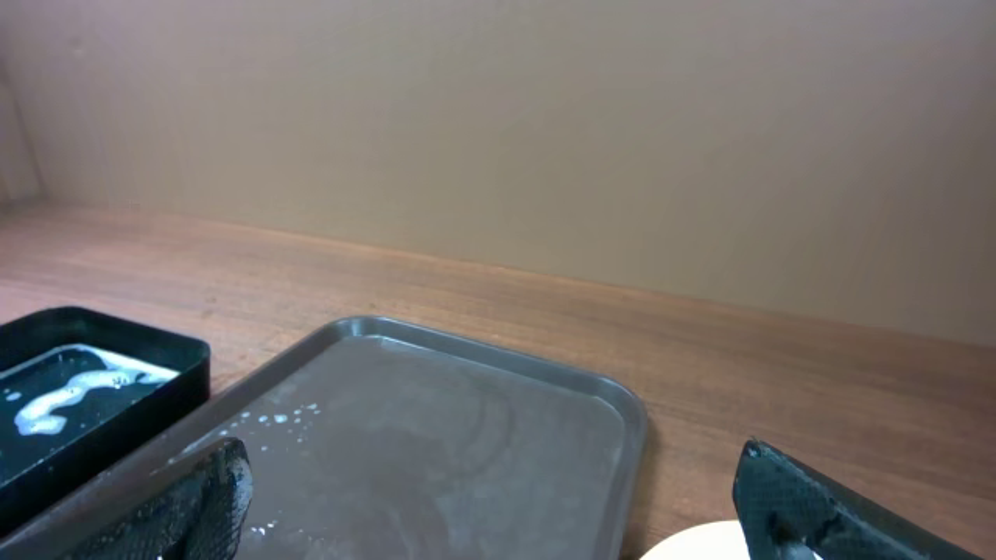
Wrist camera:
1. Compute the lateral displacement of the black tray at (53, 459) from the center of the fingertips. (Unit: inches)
9.9 inches to the left or so.
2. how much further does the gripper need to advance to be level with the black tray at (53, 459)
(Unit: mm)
Close to 142 millimetres.
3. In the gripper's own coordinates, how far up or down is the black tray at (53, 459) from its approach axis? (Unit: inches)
Shift 5.5 inches down.
